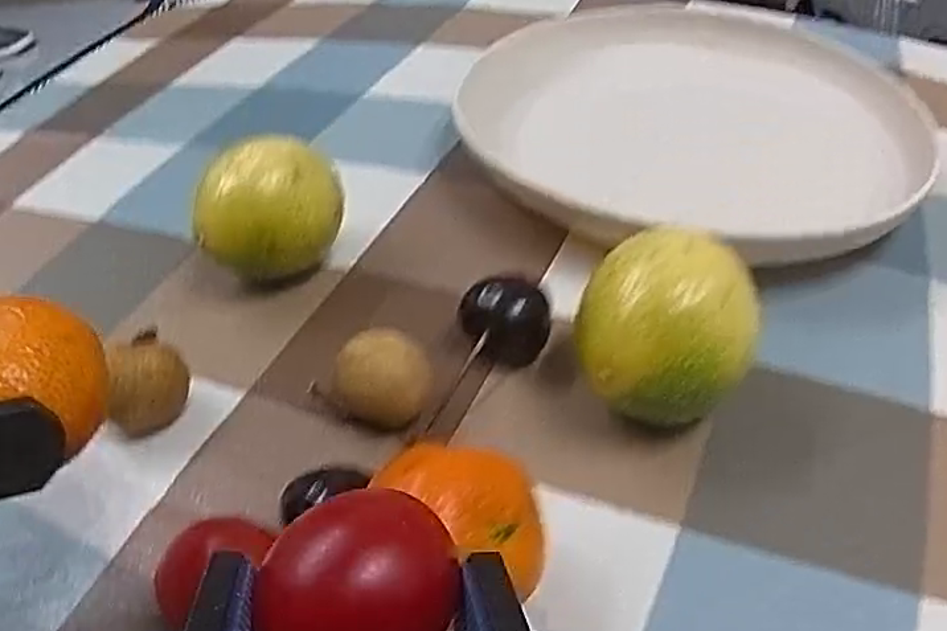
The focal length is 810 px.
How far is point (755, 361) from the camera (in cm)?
21.8
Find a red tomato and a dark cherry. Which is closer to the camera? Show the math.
Red tomato: at (363, 585), depth ≈ 10.7 cm
Dark cherry: at (501, 310), depth ≈ 22.4 cm
Depths: 10.7 < 22.4
Answer: red tomato
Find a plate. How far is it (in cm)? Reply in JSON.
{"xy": [722, 119], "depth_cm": 31.0}
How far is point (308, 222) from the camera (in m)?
0.258
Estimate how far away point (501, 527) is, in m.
0.157
